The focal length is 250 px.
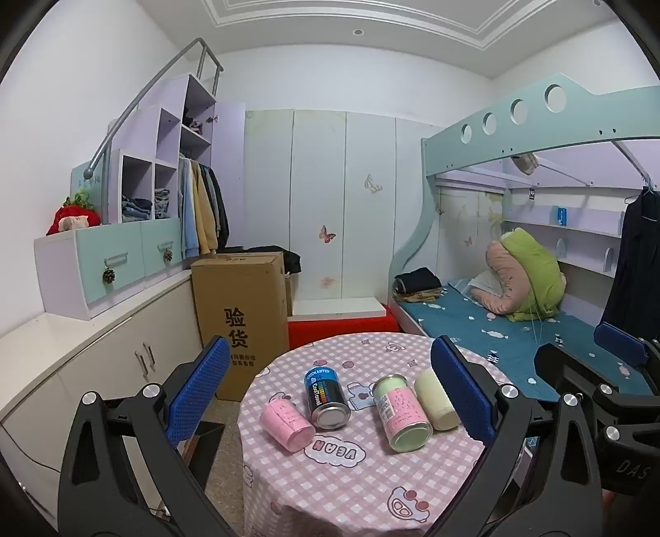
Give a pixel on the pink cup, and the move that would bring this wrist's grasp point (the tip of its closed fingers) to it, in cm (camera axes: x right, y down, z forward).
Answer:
(287, 426), offset (-6.1, 19.2, 17.4)

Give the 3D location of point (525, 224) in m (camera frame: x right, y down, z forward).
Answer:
(1.651, -0.353, 1.660)

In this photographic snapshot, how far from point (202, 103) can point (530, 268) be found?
8.346ft

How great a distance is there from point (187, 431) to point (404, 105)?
2.24 meters

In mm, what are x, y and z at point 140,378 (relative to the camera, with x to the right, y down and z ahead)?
(-652, 388, 627)

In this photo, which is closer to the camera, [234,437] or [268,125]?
[234,437]

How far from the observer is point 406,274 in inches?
72.41

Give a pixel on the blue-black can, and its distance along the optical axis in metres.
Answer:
(327, 399), 0.353 metres

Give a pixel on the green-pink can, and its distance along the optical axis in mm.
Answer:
(402, 413), 310 mm

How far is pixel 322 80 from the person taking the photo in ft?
5.31

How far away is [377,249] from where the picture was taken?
1901 mm

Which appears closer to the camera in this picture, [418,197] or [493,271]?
[493,271]

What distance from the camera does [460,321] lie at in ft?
4.44

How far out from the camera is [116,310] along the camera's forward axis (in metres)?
0.63

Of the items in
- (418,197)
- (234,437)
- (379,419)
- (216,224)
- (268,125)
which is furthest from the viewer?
(418,197)

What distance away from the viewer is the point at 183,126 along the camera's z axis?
1110 mm

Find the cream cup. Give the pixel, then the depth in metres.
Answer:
(435, 399), 0.337 metres

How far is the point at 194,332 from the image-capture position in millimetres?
1125

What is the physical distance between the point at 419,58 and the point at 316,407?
2.61 metres

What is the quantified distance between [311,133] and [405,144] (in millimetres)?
727

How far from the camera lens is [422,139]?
1.75 m
